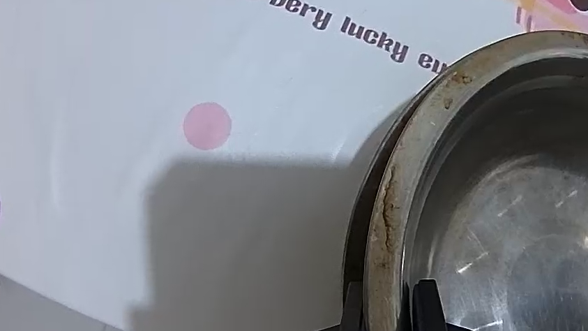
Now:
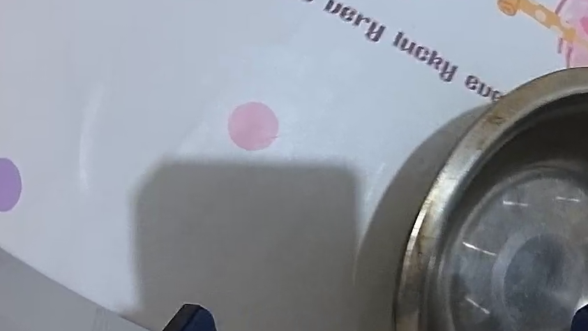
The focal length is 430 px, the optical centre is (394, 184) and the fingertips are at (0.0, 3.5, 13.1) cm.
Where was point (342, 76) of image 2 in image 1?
[292, 68]
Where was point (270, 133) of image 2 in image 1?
[225, 132]
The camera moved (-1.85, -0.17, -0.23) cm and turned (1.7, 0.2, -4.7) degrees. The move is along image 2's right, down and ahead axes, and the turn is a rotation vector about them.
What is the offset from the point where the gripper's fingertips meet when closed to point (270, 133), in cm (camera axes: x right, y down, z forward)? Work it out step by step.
In image 1: (225, 132)
Lens distortion: too large to triangulate
Estimated depth: about 17.2 cm
Right of the camera: about -5.1 cm
Down from the camera: about -2.1 cm
From the fingertips = (right, down, depth) - fingertips = (-5.1, -2.1, 17.2) - (0.0, 3.5, 13.1) = (-5.1, -5.6, 4.1) cm
If I closed now, would that point be between the fingertips? no
